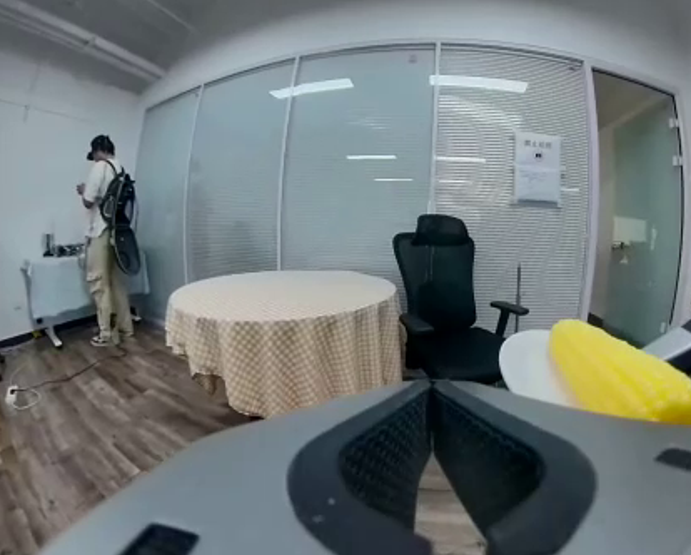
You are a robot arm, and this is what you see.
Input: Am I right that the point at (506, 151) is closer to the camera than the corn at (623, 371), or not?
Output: nope
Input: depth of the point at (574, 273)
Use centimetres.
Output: 118.3 centimetres
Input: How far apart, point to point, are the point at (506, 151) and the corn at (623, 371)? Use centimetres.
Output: 166.6 centimetres
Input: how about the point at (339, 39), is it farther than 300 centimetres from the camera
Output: nope
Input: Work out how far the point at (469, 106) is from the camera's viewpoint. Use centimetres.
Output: 128.2 centimetres
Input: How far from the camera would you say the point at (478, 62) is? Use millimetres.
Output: 1205 millimetres
